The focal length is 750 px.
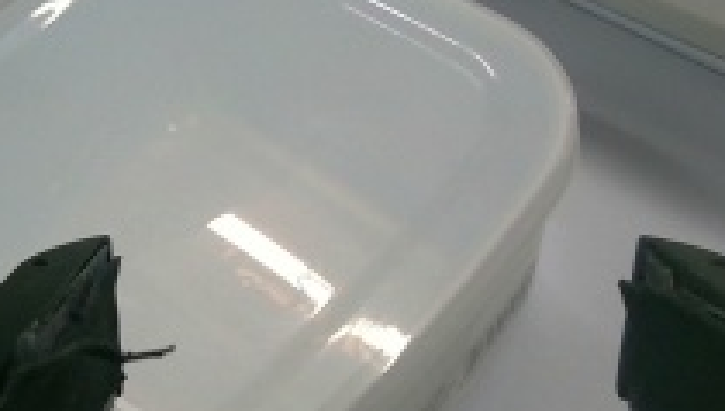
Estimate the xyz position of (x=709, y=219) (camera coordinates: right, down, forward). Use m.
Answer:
(0.083, 0.004, 0.187)

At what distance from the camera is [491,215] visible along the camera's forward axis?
0.108m

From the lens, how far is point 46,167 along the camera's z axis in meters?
0.133

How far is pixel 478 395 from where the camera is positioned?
6.68 inches

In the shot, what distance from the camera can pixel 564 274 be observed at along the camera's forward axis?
184 mm

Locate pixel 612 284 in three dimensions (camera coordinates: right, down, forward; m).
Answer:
(0.058, 0.019, 0.180)

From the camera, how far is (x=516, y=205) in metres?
0.109

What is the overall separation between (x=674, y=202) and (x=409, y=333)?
11.6 cm

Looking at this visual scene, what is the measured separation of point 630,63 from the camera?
21.8cm

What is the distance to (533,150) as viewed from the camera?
11.4cm

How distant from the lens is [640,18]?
216mm

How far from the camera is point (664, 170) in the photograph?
196 mm

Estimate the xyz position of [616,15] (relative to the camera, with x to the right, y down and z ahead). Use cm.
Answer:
(7.2, -5.4, 22.3)
